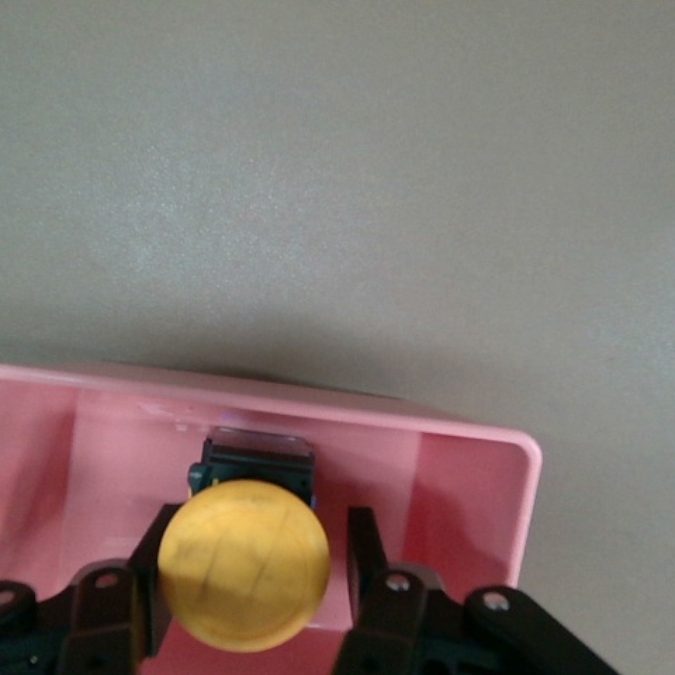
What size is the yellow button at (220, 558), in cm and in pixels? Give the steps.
Physical size ≈ 3.9 cm
Edge pixels: (162, 542), (325, 589)
Size in the image = √((325 − 162)² + (589 − 542)²) = 170 px
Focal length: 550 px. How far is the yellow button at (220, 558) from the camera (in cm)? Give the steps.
Depth = focal length × physical size ÷ size in the image = 550 × 3.9 ÷ 170 = 12.6 cm
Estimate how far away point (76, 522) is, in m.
0.20
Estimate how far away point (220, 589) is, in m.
0.12
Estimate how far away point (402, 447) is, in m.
0.20
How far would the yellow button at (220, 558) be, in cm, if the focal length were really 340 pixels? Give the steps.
Depth = focal length × physical size ÷ size in the image = 340 × 3.9 ÷ 170 = 7.8 cm
